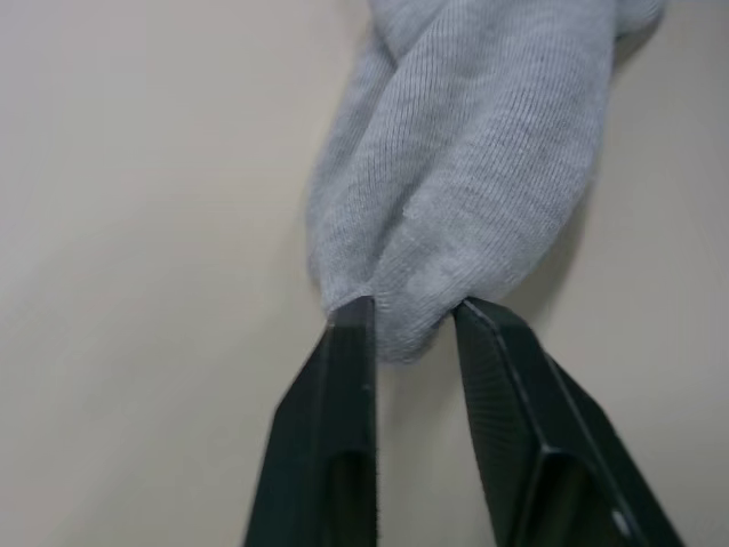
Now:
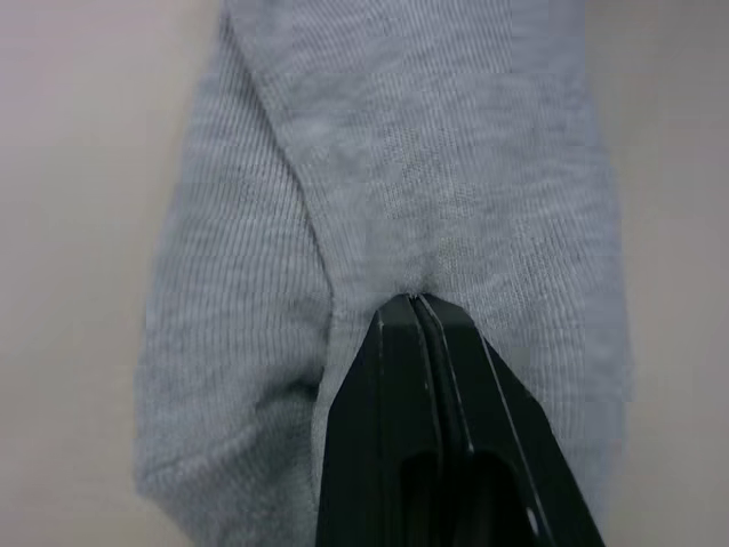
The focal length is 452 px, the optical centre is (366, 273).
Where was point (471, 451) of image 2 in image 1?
on the gripper
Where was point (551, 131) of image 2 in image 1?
out of view
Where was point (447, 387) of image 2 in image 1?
on the gripper
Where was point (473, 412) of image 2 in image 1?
on the gripper
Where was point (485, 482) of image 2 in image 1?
on the gripper
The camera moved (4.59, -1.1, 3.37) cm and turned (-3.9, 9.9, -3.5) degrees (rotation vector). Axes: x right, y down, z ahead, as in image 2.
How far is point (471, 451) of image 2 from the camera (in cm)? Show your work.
Same point in image 1: it moves with the camera, so can't triangulate
Estimated depth: about 5.6 cm
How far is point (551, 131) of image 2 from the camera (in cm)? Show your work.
Same point in image 1: out of view, so can't triangulate
Estimated depth: about 9.8 cm
